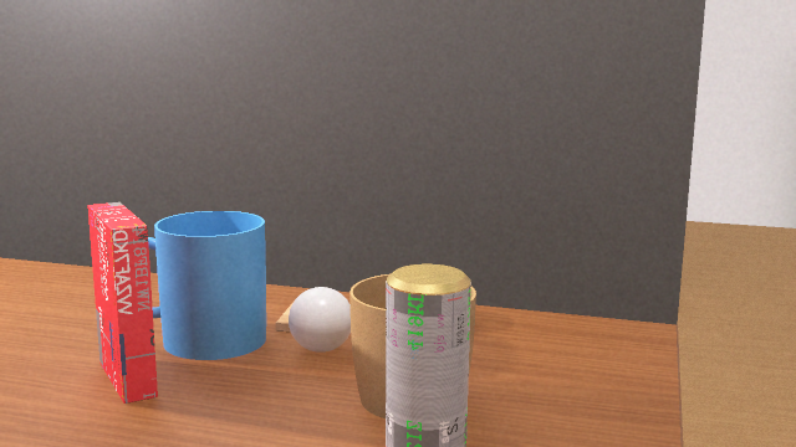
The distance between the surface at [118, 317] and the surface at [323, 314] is 172 mm.
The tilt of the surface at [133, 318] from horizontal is 90°.
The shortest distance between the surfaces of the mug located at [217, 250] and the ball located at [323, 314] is 25 mm.
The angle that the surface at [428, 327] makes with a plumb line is 0°.
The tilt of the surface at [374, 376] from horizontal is 84°.
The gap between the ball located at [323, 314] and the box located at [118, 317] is 124 mm.
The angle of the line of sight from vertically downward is 76°.
